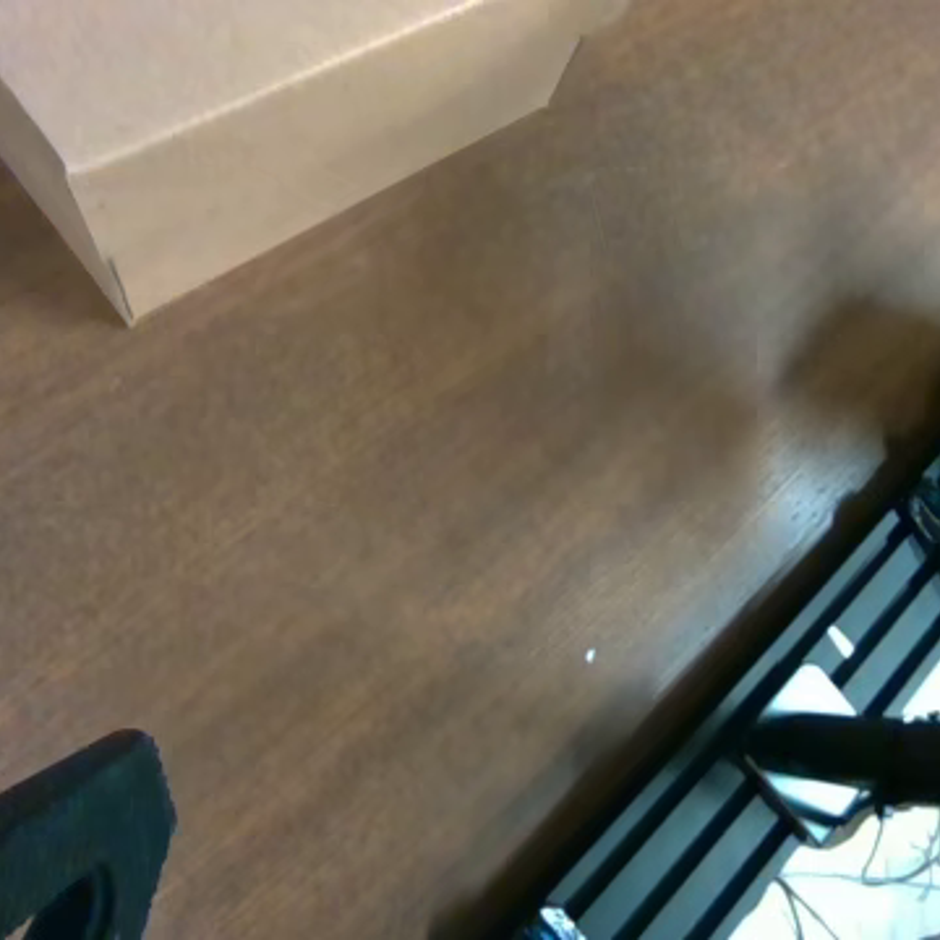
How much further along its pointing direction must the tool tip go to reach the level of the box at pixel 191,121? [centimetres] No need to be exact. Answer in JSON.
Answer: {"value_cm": 15}
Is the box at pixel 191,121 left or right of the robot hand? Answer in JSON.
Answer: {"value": "left"}
